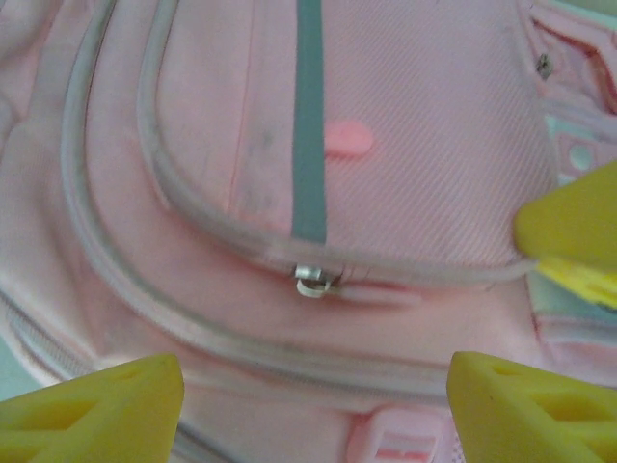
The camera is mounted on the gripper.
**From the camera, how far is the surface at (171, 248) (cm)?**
Roughly 11.9 cm.

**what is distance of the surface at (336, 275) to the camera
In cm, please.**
Around 11.9 cm.

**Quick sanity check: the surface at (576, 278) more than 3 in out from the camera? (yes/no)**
yes

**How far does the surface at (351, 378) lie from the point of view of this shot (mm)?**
Around 121 mm.

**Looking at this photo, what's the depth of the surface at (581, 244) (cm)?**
The surface at (581, 244) sits about 10.6 cm away.

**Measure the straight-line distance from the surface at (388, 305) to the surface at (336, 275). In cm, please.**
2.6 cm or so.

